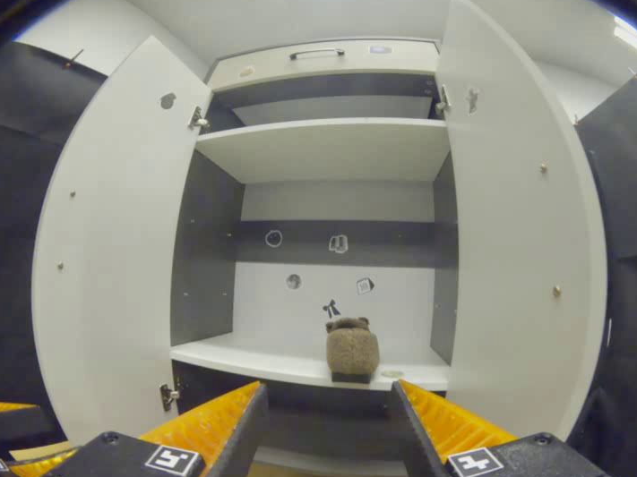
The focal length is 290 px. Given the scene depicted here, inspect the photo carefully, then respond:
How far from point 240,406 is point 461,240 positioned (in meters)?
0.352

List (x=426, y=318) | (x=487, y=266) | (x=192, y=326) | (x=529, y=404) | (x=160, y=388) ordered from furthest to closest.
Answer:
(x=426, y=318), (x=192, y=326), (x=160, y=388), (x=487, y=266), (x=529, y=404)

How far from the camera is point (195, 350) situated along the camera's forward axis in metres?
0.437

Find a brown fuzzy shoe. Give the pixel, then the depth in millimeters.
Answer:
(353,351), 316 millimeters

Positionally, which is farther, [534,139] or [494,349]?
[494,349]

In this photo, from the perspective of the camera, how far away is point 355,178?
0.676 m

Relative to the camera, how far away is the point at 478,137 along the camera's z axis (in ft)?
0.934

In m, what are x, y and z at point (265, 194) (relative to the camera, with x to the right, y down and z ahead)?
(-0.137, -0.132, 0.733)

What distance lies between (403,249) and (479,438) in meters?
0.581

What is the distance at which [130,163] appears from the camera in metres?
0.342

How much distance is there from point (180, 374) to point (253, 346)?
16.4 cm

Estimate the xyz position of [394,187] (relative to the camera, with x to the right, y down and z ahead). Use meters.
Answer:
(0.180, -0.142, 0.663)

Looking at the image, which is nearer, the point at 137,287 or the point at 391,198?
the point at 137,287

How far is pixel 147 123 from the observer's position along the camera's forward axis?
362mm

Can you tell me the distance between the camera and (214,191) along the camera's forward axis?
600mm

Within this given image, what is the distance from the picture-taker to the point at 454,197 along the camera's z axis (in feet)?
1.466

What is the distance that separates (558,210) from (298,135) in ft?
1.459

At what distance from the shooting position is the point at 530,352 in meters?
0.152
